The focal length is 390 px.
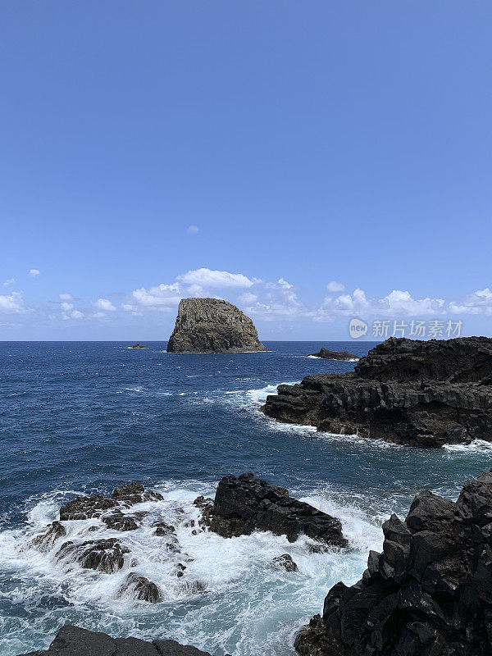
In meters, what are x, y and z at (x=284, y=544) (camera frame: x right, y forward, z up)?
(1.99, 19.73, -11.05)

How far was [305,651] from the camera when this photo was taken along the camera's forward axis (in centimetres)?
1257

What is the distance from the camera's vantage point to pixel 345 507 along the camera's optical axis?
23922 mm

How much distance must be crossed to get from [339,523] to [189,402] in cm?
4193

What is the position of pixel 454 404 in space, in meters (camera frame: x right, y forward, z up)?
(21.39, 39.56, -7.86)

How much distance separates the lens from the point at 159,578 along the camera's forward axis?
16.8 meters

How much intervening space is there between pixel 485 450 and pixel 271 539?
25.9 meters

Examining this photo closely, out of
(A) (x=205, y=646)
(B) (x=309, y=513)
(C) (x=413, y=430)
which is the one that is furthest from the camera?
(C) (x=413, y=430)

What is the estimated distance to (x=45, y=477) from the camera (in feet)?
95.9

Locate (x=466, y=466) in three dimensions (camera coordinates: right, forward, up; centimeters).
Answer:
(1782, 3112, -1121)

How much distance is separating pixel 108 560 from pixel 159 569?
8.05ft

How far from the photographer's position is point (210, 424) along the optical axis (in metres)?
45.8

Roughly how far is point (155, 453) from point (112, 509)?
40.3 ft

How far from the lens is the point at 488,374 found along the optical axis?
47750mm

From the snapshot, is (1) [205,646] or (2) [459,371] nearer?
(1) [205,646]

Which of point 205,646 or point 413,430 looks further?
point 413,430

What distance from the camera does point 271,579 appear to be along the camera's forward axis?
55.8 ft

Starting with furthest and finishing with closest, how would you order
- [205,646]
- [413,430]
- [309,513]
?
[413,430] → [309,513] → [205,646]

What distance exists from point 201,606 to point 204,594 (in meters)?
0.75

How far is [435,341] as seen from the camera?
5262 cm

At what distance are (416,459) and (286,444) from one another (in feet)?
38.7

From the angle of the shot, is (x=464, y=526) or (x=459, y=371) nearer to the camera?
(x=464, y=526)

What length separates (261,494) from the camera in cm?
2259
